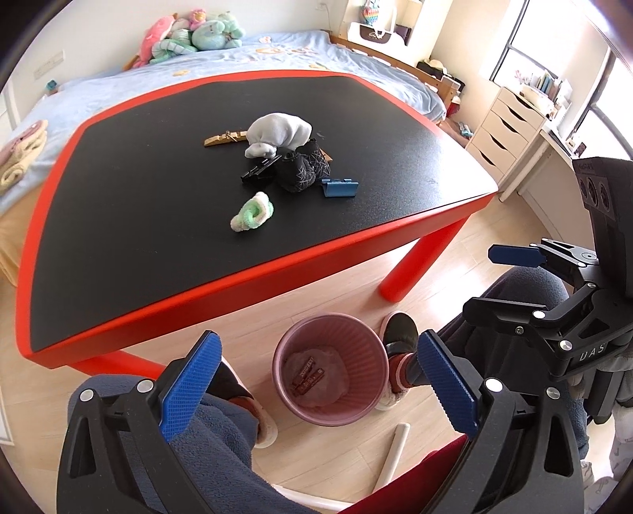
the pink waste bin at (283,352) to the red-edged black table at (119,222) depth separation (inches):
10.2
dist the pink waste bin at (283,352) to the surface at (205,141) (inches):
14.5
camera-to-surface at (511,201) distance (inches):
52.2
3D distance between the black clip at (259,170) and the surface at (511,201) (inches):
74.1
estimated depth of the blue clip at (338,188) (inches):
8.7
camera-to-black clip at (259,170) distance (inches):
8.1
